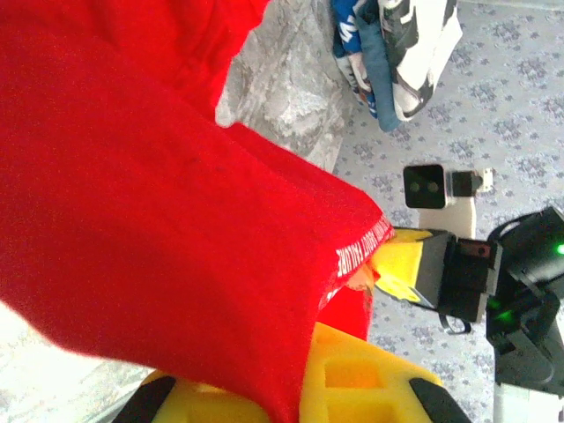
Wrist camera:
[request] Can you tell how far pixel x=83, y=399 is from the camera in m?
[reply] 0.318 m
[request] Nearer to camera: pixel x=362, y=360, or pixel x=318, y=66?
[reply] Pixel x=362, y=360
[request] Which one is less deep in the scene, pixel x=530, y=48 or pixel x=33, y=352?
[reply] Pixel x=33, y=352
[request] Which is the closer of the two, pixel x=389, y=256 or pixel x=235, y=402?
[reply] Pixel x=235, y=402
